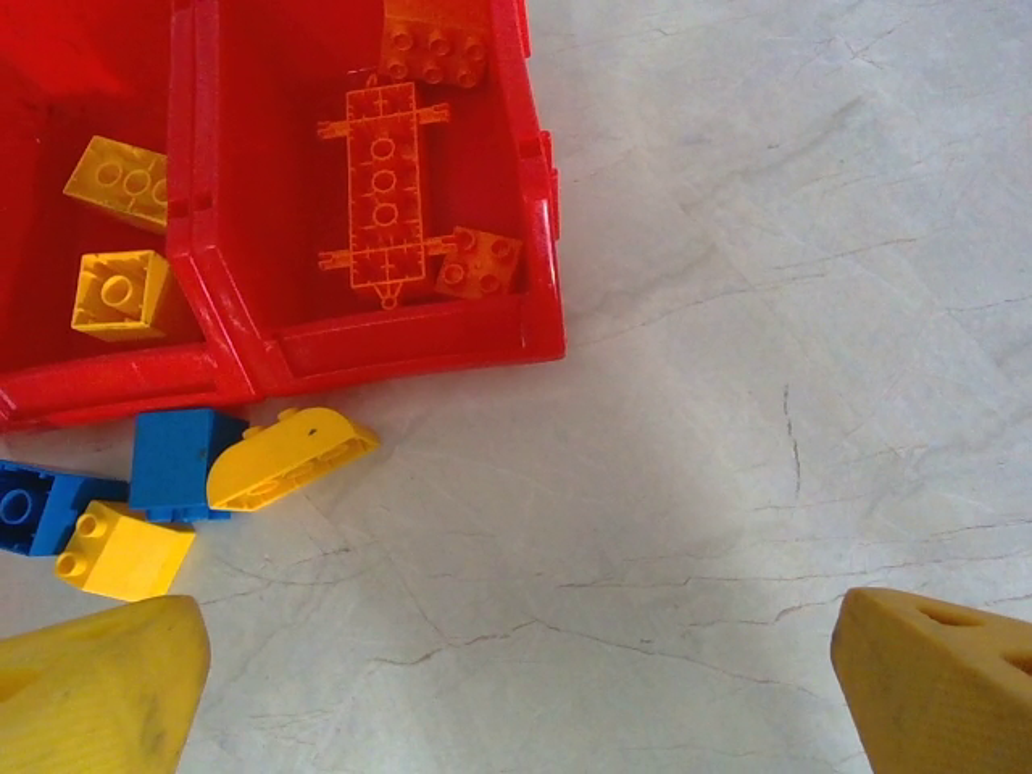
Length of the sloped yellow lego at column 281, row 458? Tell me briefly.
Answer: 2.4 inches end to end.
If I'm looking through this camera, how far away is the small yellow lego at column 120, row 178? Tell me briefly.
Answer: Around 11.3 inches.
